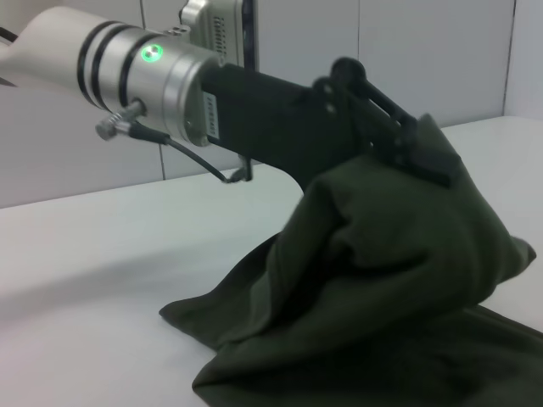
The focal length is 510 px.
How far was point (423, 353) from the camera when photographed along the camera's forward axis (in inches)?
14.76

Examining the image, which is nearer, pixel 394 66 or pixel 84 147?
pixel 84 147

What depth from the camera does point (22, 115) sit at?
2.370ft

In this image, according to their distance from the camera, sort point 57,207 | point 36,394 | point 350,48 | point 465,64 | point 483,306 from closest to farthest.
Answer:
point 36,394, point 483,306, point 57,207, point 350,48, point 465,64

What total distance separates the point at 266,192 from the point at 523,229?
1.119 feet

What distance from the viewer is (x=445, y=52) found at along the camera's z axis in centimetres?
104.9

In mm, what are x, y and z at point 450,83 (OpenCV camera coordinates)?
(362, -254, 1081)

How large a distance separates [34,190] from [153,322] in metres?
0.42

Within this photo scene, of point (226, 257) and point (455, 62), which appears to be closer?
point (226, 257)

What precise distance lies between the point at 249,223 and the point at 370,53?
49.4 cm

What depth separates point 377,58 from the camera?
38.53 inches

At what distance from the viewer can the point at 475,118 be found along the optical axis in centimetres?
114.5

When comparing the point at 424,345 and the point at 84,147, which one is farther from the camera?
the point at 84,147

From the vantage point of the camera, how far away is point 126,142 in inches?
31.49

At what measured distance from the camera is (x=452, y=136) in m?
1.03

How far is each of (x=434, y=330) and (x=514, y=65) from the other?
91.3 cm

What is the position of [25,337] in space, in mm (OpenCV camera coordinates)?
(-206, 108, 425)

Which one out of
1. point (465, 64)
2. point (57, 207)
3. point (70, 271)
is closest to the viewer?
point (70, 271)

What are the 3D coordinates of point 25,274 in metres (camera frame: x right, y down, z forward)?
(-0.258, 0.072, 0.536)

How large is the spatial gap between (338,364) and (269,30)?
641 millimetres

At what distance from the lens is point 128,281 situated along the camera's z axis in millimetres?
509

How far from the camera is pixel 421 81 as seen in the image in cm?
104.5

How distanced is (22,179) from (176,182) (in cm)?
21.8
